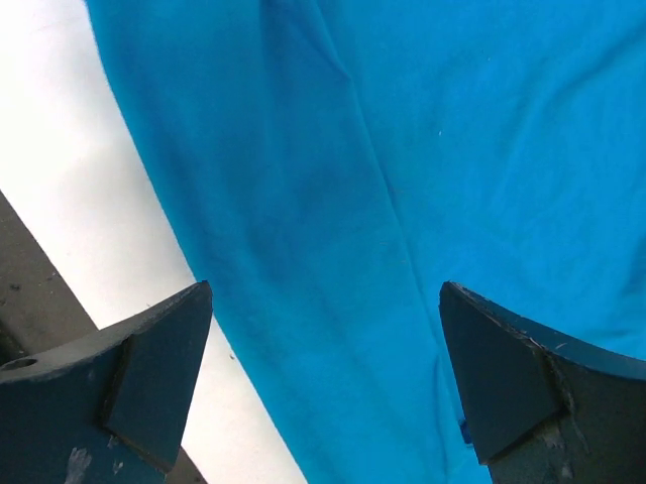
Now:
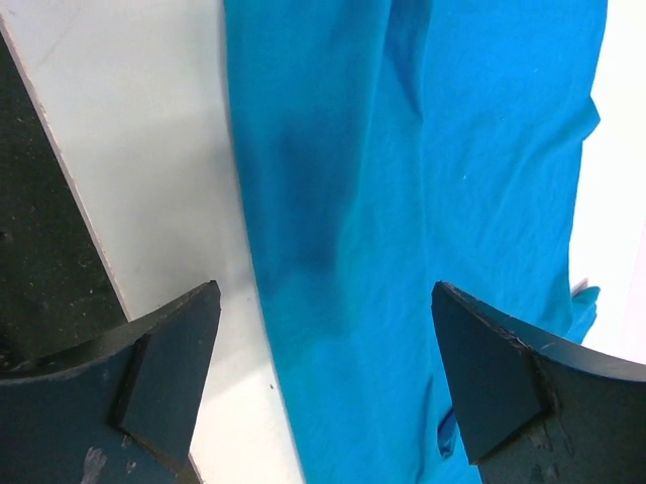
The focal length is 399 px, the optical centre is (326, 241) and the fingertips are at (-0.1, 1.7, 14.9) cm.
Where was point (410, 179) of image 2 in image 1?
[357, 146]
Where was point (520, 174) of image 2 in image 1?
[537, 120]
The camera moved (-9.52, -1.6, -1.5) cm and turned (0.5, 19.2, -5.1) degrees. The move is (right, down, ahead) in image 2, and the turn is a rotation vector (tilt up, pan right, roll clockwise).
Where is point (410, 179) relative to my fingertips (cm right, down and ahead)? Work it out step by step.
Match in image 1: (357, 146)
Lens distortion: small
With the camera's turn undone = (357, 146) rotated by (-0.5, -19.2, 5.1) degrees = (230, 144)
Shift in x = 230 - 410 = -180 px
Pixels from centre = 230 - 326 = -96 px
Depth = (focal length * move right - pixels from centre * move ahead) / shift = (399 * (-9.52) - (-96) * (-1.5)) / (-180) = (-3798.48 - 144) / (-180) = -3942.48 / (-180) = 21.9 cm
Right of the camera = (x - centre x) * depth / focal length = (410 - 326) * 21.9 / 399 = 4.6 cm
Down from the camera = (y - centre y) * depth / focal length = (179 - 241) * 21.9 / 399 = -3.4 cm
Offset = (right, down, depth) - fingertips = (4.6, -3.4, 21.9) - (-0.1, 1.7, 14.9) = (4.7, -5.1, 7.0) cm
If I closed now, would that point be between the fingertips? no
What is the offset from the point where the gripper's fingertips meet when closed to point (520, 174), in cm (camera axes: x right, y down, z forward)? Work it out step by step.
Match in image 1: (537, 120)
Lens distortion: small
With the camera's turn undone = (537, 120) rotated by (-0.5, -19.2, 5.1) degrees = (395, 148)
Shift in x = 395 - 520 = -125 px
Pixels from centre = 395 - 326 = 69 px
Depth = (focal length * move right - pixels from centre * move ahead) / shift = (399 * (-9.52) - 69 * (-1.5)) / (-125) = (-3798.48 - (-103.5)) / (-125) = -3694.98 / (-125) = 29.6 cm
Right of the camera = (x - centre x) * depth / focal length = (520 - 326) * 29.6 / 399 = 14.4 cm
Down from the camera = (y - centre y) * depth / focal length = (174 - 241) * 29.6 / 399 = -5.0 cm
Offset = (right, down, depth) - fingertips = (14.4, -5.0, 29.6) - (-0.1, 1.7, 14.9) = (14.5, -6.7, 14.7) cm
If I closed now, would that point be between the fingertips? no
